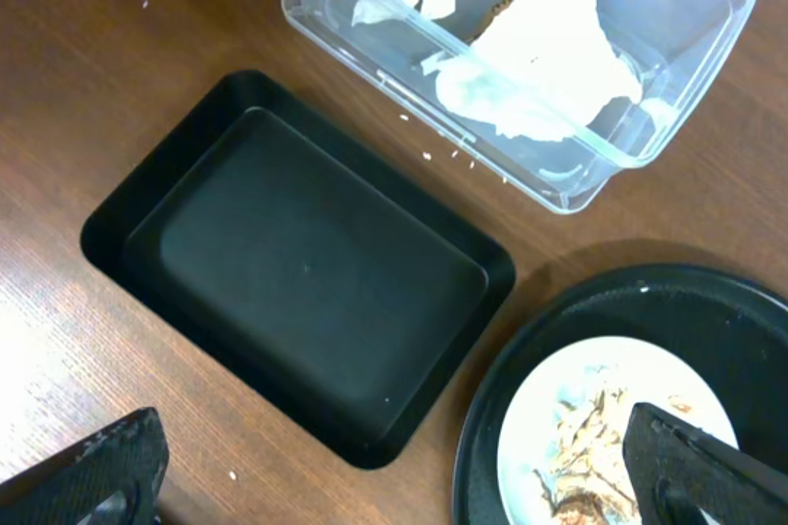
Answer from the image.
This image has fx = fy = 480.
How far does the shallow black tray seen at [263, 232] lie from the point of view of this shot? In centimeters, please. 37.8 centimeters, roughly.
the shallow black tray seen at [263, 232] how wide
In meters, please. 0.197 meters wide.
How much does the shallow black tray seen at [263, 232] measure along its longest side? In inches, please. Around 10.9 inches long.
